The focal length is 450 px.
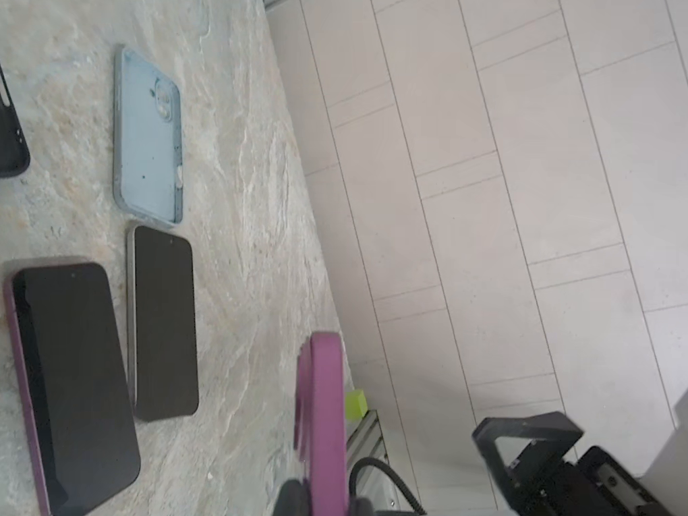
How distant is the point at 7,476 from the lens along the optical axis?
0.24 metres

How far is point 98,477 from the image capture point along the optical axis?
28.2 centimetres

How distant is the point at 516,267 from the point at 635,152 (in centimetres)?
22.0

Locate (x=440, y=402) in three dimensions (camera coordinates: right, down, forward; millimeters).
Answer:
(157, 228, 787)

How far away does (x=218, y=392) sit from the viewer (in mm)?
423

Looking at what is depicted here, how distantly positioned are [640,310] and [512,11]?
0.46 m

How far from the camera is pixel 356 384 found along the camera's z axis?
827mm

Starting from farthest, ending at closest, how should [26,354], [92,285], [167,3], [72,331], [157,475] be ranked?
[167,3], [157,475], [92,285], [72,331], [26,354]

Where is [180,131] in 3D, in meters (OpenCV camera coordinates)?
(-0.167, -0.119, 0.440)

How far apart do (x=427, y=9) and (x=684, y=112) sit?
1.290 ft

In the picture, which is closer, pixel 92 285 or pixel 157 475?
pixel 92 285

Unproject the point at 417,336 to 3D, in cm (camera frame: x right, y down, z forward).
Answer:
(12.1, 12.7, 79.1)

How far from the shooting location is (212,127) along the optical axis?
51.7 cm

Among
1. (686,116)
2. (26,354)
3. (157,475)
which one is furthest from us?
(686,116)

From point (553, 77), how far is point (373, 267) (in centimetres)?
39.2

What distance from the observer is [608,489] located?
0.943ft

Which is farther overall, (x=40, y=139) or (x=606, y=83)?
(x=606, y=83)

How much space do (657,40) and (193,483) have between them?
77.5 centimetres

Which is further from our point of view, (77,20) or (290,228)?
(290,228)

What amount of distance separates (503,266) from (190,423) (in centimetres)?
53.7

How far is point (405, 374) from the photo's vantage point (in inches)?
31.54

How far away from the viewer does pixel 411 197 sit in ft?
2.55

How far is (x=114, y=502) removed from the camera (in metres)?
0.30
